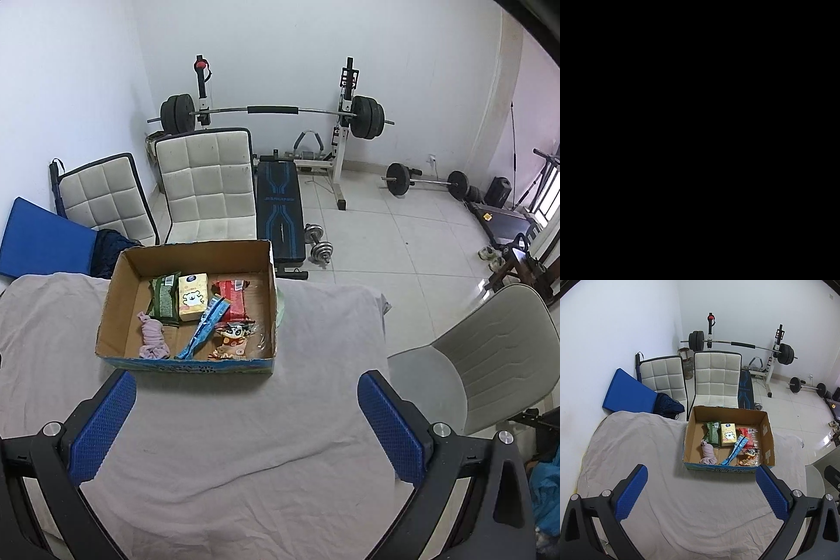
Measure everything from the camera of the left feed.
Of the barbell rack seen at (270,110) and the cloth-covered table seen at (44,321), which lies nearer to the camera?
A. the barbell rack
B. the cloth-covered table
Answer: B.
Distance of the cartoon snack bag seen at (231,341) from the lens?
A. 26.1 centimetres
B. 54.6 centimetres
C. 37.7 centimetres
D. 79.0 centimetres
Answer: B.
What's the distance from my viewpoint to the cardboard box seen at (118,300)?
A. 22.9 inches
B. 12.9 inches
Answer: A.
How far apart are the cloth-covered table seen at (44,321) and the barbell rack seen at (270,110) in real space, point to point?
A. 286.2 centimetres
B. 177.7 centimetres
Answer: B.
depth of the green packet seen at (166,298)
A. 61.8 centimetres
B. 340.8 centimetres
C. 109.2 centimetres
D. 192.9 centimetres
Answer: A.
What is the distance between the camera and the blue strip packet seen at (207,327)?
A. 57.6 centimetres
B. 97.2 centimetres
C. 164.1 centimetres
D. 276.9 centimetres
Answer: A.
